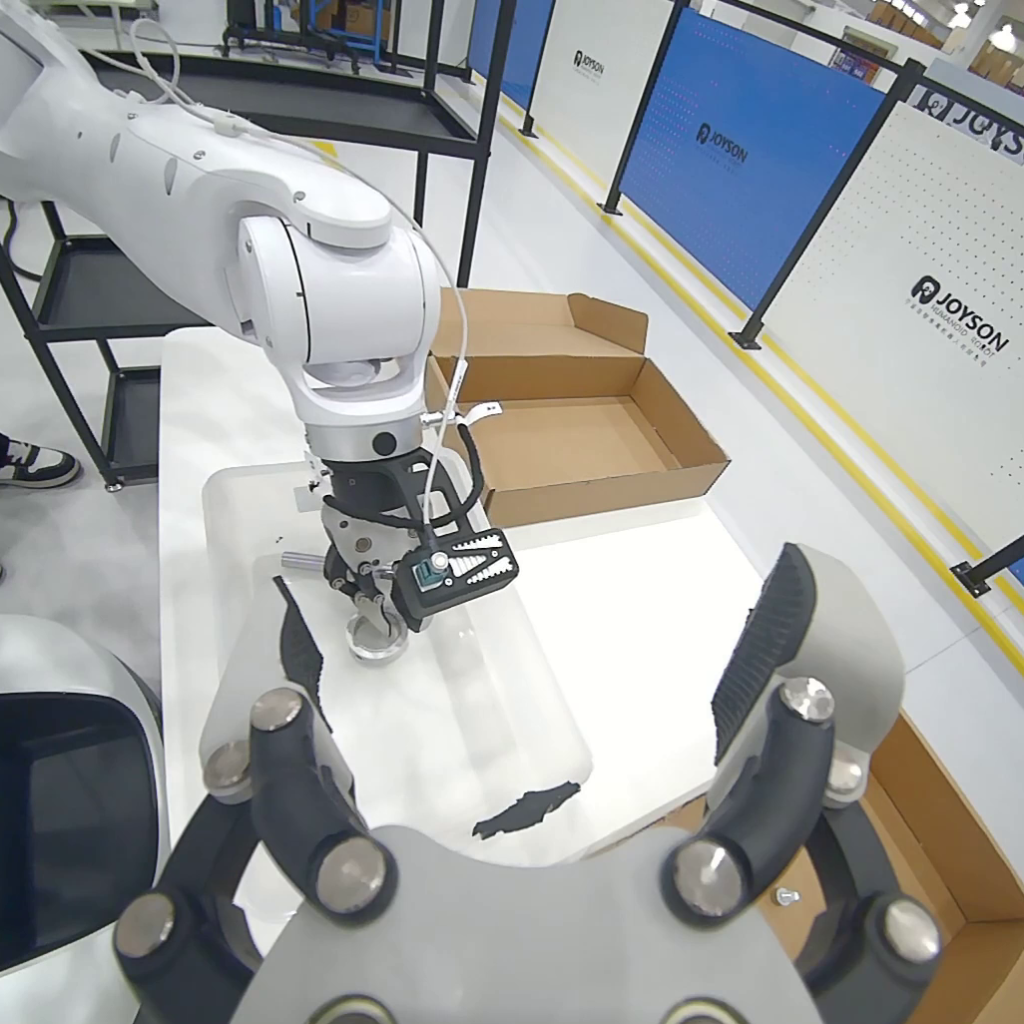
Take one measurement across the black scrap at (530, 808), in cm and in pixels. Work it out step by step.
Real size ≈ 6.1 cm
Edges: (483, 839), (573, 782)
Size in pixels = √((573 - 483)² + (839 - 782)²) = 107 px
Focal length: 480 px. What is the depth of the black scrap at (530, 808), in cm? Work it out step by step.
Distance = focal length · real size / size in pixels = 480 · 6.1 / 107 = 27.4 cm
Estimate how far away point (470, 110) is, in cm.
357.2
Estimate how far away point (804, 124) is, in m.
2.011
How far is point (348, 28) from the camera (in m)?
3.479
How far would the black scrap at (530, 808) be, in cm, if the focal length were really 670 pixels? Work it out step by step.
Distance = focal length · real size / size in pixels = 670 · 6.1 / 107 = 38.2 cm
